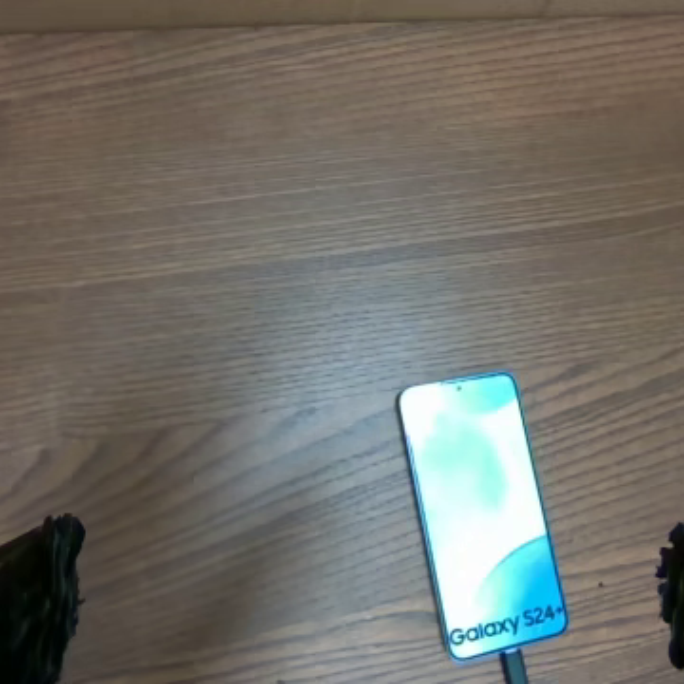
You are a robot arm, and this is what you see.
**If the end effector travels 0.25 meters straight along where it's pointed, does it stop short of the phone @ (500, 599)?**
no

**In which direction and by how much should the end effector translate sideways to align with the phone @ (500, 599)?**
7.1 centimeters to the right

